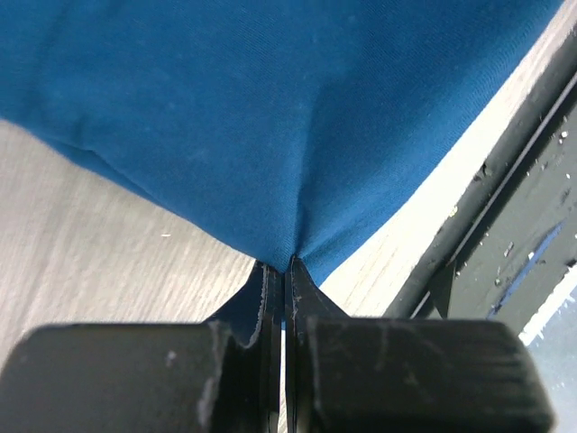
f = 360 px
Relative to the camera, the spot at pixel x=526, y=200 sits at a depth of 27.2 cm.
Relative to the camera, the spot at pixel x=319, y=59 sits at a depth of 14.9 cm.
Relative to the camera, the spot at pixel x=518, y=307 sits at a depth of 31.2 cm.
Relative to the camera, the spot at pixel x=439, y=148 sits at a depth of 14.7 cm.
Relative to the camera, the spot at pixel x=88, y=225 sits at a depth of 19.7 cm.
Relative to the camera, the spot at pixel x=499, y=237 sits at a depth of 27.9 cm.
